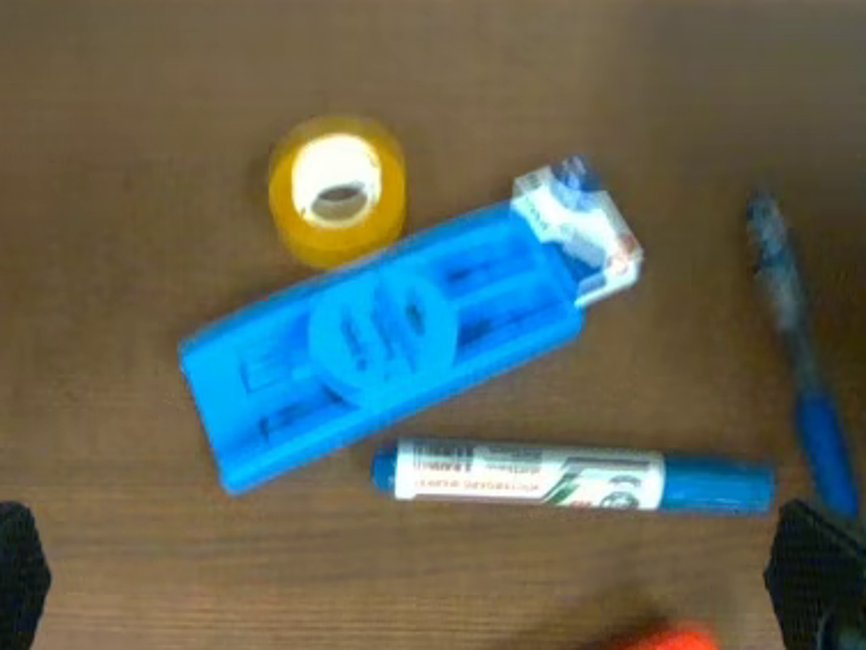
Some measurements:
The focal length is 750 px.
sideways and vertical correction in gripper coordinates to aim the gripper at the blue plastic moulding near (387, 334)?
left: 1.0 cm and down: 6.6 cm
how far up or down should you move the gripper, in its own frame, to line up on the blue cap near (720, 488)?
down: 11.0 cm
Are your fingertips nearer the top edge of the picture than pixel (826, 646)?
yes
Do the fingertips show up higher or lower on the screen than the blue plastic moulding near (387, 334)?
lower
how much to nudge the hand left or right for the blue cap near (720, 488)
right: 10.8 cm
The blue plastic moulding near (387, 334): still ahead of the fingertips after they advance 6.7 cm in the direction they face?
yes
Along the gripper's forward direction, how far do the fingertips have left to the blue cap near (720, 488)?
about 13.2 cm
